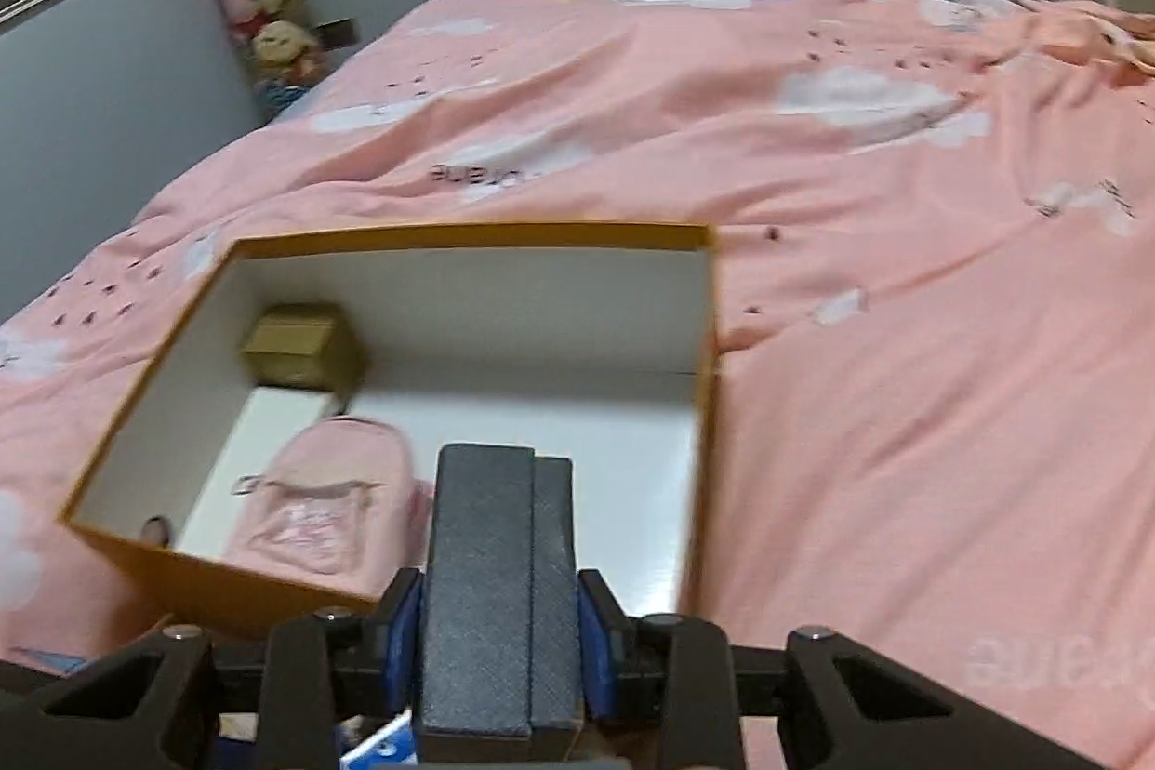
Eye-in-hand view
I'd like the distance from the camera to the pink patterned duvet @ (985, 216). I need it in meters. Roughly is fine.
Approximately 0.44 m.
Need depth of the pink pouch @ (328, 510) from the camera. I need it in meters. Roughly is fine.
I'd say 0.33 m.
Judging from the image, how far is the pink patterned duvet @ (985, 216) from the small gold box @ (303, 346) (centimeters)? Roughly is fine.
Straight line: 53 cm.
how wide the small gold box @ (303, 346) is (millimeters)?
About 56 mm across.
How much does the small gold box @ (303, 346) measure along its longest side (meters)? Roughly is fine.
Approximately 0.08 m.
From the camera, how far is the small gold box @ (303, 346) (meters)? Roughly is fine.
0.41 m, roughly.
